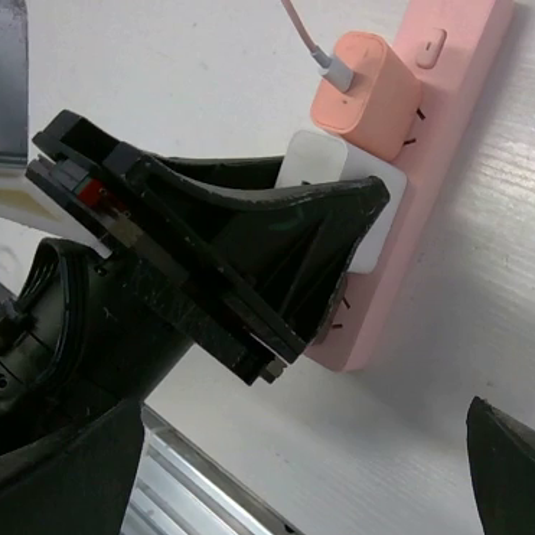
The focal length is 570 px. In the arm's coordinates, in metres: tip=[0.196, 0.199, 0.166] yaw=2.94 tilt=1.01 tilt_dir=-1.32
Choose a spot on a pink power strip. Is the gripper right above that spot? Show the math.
Pink power strip: pixel (475, 25)
Where the gripper would land: (499, 378)
Offset right in the picture ≈ -0.002 m
Offset up in the picture ≈ 0.161 m
Picture right, in the arm's axes = (cos(yaw), sin(yaw)) = (cos(2.94), sin(2.94)) = (-0.980, 0.200)
Picture up, in the arm's axes = (-sin(yaw), cos(yaw)) = (-0.200, -0.980)
Move = offset right × picture right + offset up × picture up = -0.002 × (-0.980, 0.200) + 0.161 × (-0.200, -0.980) = (-0.030, -0.158) m
Goal = tip + move = (0.196, 0.199) + (-0.030, -0.158) = (0.166, 0.041) m
Distance to move = √((-0.030)² + (-0.158)²) = 0.161 m
Lined up (within 0.02 m)? 0.161 ≥ 0.02, so no
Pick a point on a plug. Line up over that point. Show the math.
Plug: pixel (372, 116)
Where the gripper would land: (499, 378)
Offset right in the picture ≈ -0.036 m
Offset up in the picture ≈ 0.117 m
Picture right, in the arm's axes = (cos(yaw), sin(yaw)) = (cos(2.94), sin(2.94)) = (-0.980, 0.200)
Picture up, in the arm's axes = (-sin(yaw), cos(yaw)) = (-0.200, -0.980)
Move = offset right × picture right + offset up × picture up = -0.036 × (-0.980, 0.200) + 0.117 × (-0.200, -0.980) = (0.012, -0.122) m
Goal = tip + move = (0.196, 0.199) + (0.012, -0.122) = (0.208, 0.077) m
Distance to move = √(0.012² + (-0.122)²) = 0.123 m
Lined up to begin with (within 0.02 m)? 0.123 ≥ 0.02, so no
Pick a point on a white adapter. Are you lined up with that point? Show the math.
White adapter: pixel (317, 157)
Where the gripper would land: (499, 378)
Offset right in the picture ≈ -0.050 m
Offset up in the picture ≈ 0.096 m
Picture right, in the arm's axes = (cos(yaw), sin(yaw)) = (cos(2.94), sin(2.94)) = (-0.980, 0.200)
Picture up, in the arm's axes = (-sin(yaw), cos(yaw)) = (-0.200, -0.980)
Move = offset right × picture right + offset up × picture up = -0.050 × (-0.980, 0.200) + 0.096 × (-0.200, -0.980) = (0.030, -0.104) m
Goal = tip + move = (0.196, 0.199) + (0.030, -0.104) = (0.226, 0.095) m
Distance to move = √(0.030² + (-0.104)²) = 0.108 m
Lined up (within 0.02 m)? 0.108 ≥ 0.02, so no
